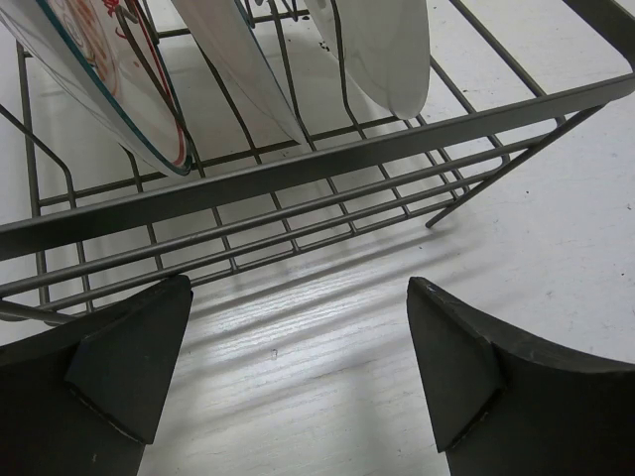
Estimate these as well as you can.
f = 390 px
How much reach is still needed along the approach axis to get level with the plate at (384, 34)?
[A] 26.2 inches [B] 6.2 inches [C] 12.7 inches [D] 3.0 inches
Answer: [D] 3.0 inches
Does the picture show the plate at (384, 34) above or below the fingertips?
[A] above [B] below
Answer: [A] above
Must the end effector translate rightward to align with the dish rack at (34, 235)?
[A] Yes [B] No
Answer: [B] No
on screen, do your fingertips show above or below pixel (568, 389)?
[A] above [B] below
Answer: [A] above
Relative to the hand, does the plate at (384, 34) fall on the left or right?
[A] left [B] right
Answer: [B] right
